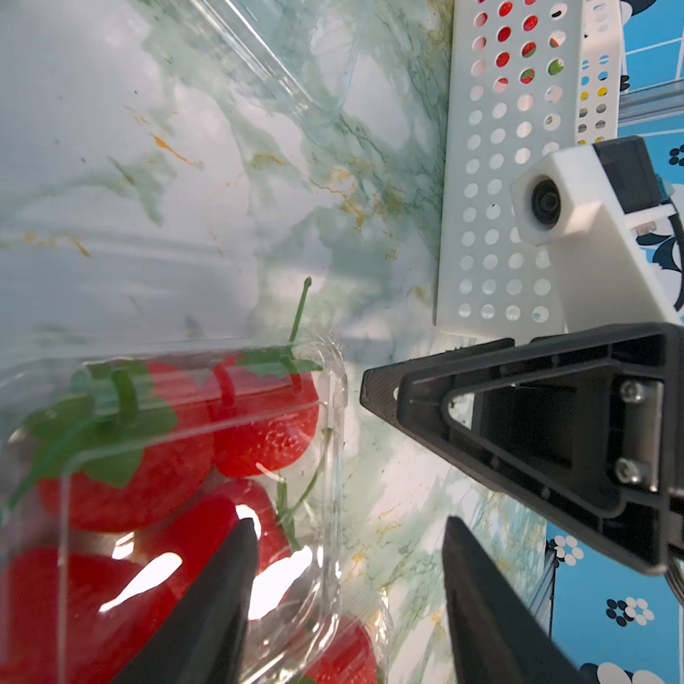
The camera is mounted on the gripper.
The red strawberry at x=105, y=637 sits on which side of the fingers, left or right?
I'd say left.

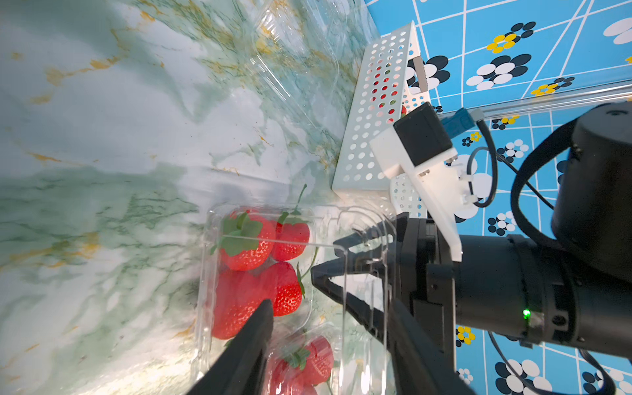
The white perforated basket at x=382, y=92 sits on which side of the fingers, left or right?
I'd say right.

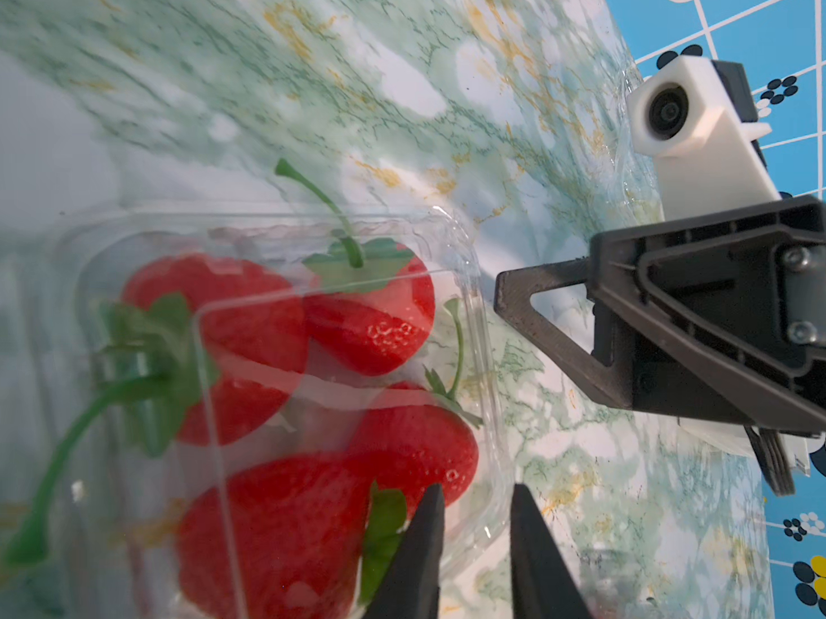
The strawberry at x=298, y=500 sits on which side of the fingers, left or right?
I'd say left.

